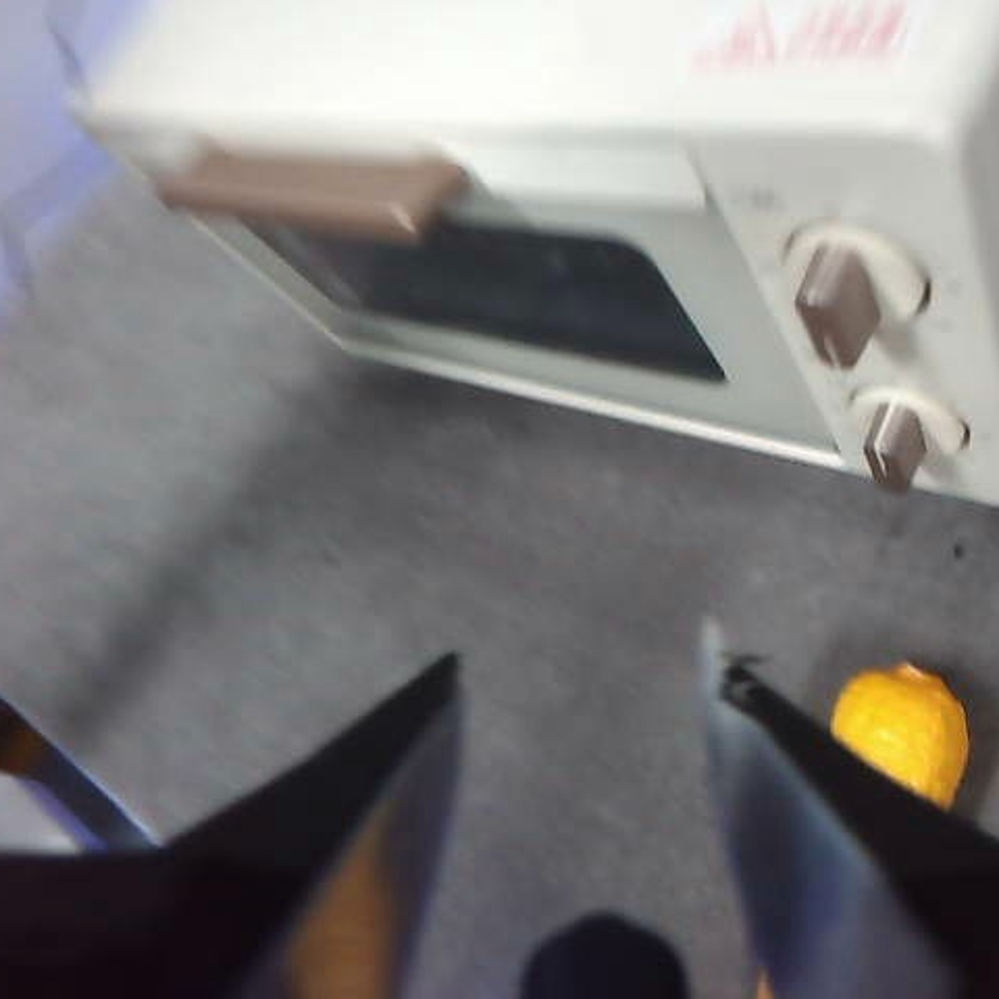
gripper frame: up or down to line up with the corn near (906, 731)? down
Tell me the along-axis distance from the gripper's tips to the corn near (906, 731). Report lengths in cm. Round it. 14
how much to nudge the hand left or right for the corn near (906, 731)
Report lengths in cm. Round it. 10 right
